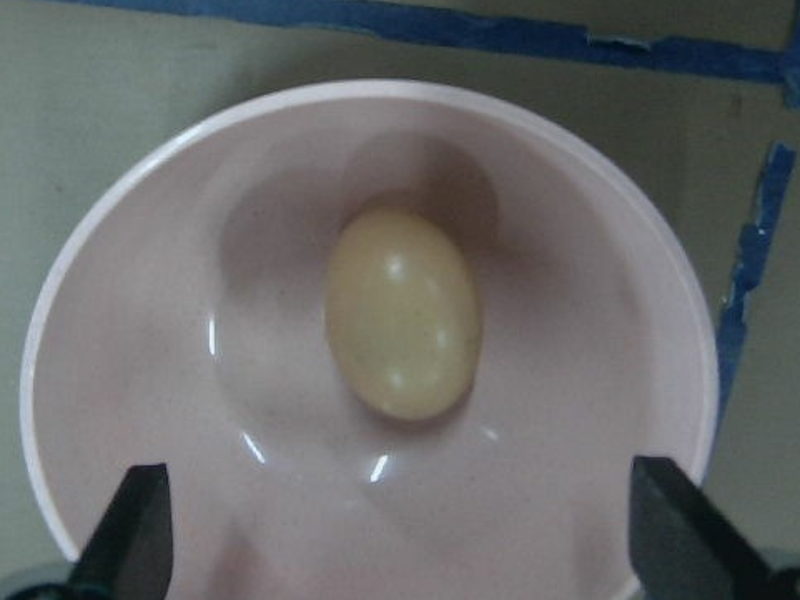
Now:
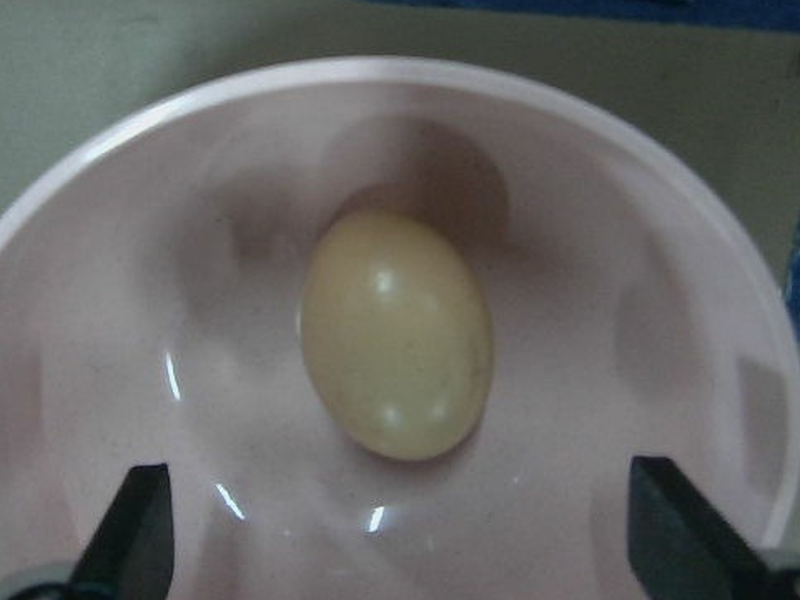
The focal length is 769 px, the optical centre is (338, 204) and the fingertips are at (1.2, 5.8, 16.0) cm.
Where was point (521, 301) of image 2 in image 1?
[506, 294]
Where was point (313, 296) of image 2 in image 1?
[335, 277]
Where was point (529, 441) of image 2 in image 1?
[509, 410]
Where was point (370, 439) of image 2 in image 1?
[376, 400]
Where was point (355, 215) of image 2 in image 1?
[371, 213]
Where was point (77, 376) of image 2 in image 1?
[136, 339]
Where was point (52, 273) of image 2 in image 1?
[126, 252]
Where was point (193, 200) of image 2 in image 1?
[238, 195]
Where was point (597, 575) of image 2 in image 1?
[564, 531]
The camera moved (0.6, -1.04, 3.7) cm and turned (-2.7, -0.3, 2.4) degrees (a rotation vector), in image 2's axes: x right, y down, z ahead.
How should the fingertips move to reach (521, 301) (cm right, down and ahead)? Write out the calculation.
In image 1: (506, 294)
Lens distortion: small
Without the rotation = (506, 294) rotated by (2.7, 0.3, -2.4) degrees = (512, 250)
Disparity in y = 250 − 301 = -51 px
Pixels from centre = 250 − 204 = 46 px
Depth = (focal length × move down − pixels from centre × move ahead) ÷ disparity = (769 × (-1.04) − 46 × 3.7) ÷ (-51) = (-799.76 − 170.2) ÷ (-51) = -969.96 ÷ (-51) = 19.0 cm
Right of the camera = (x − centre x) × depth ÷ focal length = (521 − 338) × 19.0 ÷ 769 = 4.5 cm
Down from the camera = (y − centre y) × depth ÷ focal length = (301 − 204) × 19.0 ÷ 769 = 2.4 cm
From the fingertips = (right, down, depth) − fingertips = (4.5, 2.4, 19.0) − (1.2, 5.8, 16.0) = (3.3, -3.4, 3.0) cm
Is that point where the fingertips would close? no
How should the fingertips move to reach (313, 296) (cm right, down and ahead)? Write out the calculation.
In image 1: (335, 277)
Lens distortion: small
Without the rotation = (335, 277) rotated by (2.7, 0.3, -2.4) degrees = (341, 241)
Disparity in y = 241 − 296 = -55 px
Pixels from centre = 241 − 204 = 37 px
Depth = (focal length × move down − pixels from centre × move ahead) ÷ disparity = (769 × (-1.04) − 37 × 3.7) ÷ (-55) = (-799.76 − 136.9) ÷ (-55) = -936.66 ÷ (-55) = 17.0 cm
Right of the camera = (x − centre x) × depth ÷ focal length = (313 − 338) × 17.0 ÷ 769 = -0.6 cm
Down from the camera = (y − centre y) × depth ÷ focal length = (296 − 204) × 17.0 ÷ 769 = 2.0 cm
From the fingertips = (right, down, depth) − fingertips = (-0.6, 2.0, 17.0) − (1.2, 5.8, 16.0) = (-1.8, -3.8, 1.0) cm
Is that point where the fingertips would close? no
